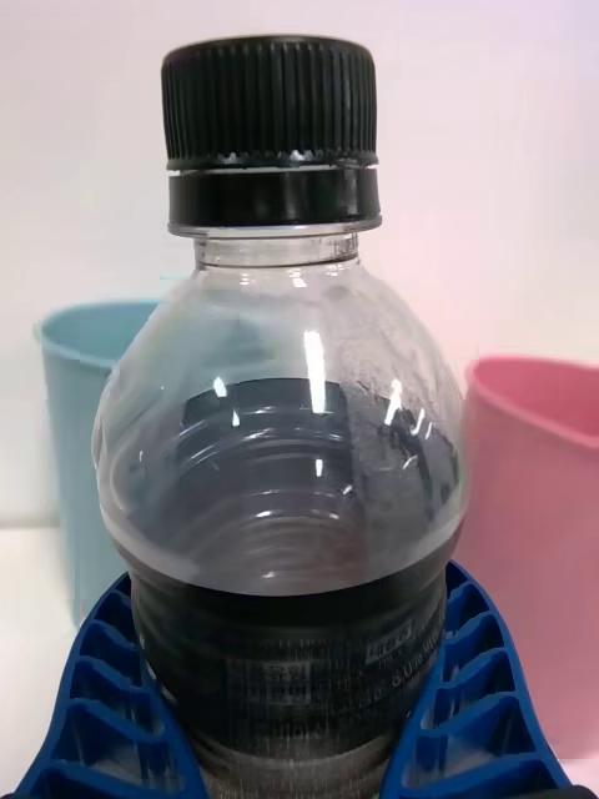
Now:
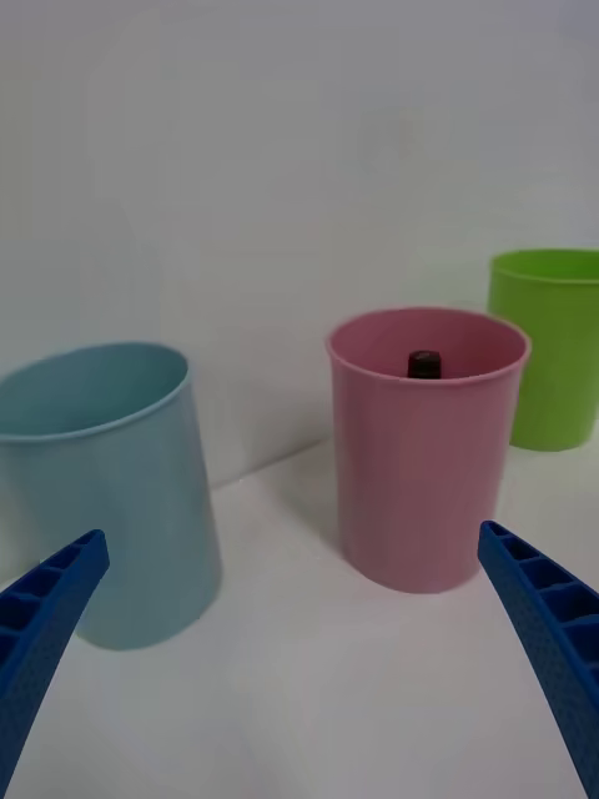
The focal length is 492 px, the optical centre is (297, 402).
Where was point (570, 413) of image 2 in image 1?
out of view
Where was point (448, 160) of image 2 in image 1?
out of view
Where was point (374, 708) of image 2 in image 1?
out of view
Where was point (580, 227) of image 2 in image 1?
out of view
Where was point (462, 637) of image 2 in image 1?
out of view
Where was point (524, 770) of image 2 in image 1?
out of view
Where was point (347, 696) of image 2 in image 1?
out of view
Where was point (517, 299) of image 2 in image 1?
out of view
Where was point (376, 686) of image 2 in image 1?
out of view
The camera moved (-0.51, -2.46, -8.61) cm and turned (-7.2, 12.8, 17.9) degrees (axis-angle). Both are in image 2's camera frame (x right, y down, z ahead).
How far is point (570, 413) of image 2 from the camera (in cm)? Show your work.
Match in image 1: out of view, so can't triangulate
Depth ≈ 59.5 cm
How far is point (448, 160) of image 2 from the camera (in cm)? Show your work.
Match in image 1: out of view, so can't triangulate
Depth ≈ 60.7 cm
